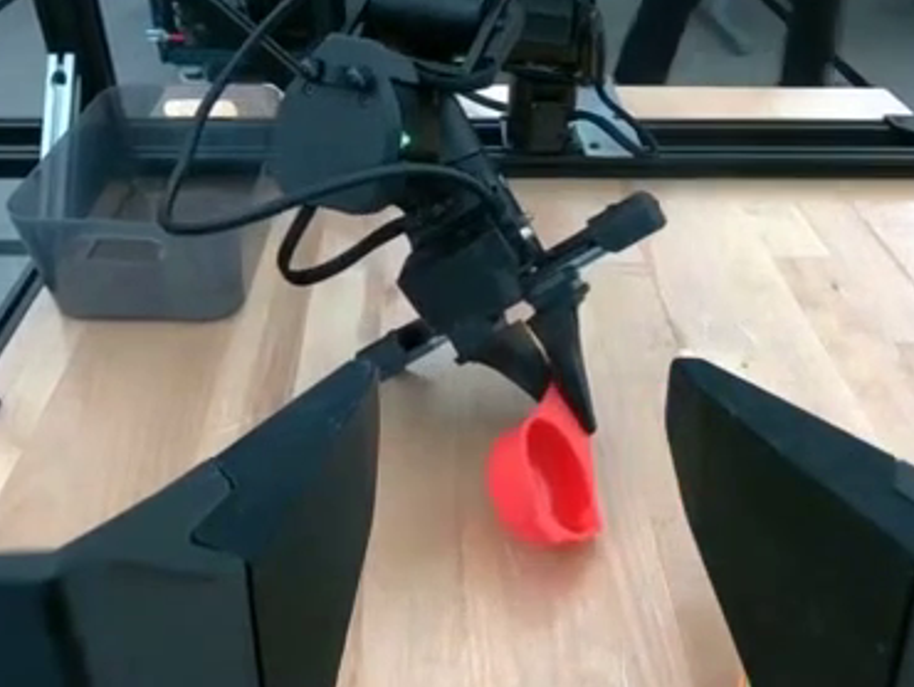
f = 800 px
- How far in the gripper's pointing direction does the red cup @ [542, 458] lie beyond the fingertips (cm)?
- 23.1cm forward.
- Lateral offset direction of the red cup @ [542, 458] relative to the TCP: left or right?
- The answer is right.
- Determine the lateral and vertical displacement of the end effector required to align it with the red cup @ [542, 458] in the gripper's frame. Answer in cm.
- It's 3.7cm right and 17.3cm down in the gripper's frame.
